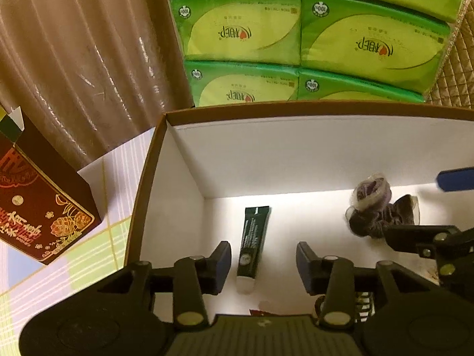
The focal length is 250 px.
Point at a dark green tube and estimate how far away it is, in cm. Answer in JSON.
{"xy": [253, 245], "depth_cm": 21.2}
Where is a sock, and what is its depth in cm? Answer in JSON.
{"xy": [377, 212], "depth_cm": 19.5}
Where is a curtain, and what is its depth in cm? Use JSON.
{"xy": [84, 56], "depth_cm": 72.5}
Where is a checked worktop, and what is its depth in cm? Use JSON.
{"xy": [67, 274], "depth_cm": 20.3}
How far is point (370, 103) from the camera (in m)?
0.149
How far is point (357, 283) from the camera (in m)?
0.089
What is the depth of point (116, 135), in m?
1.121
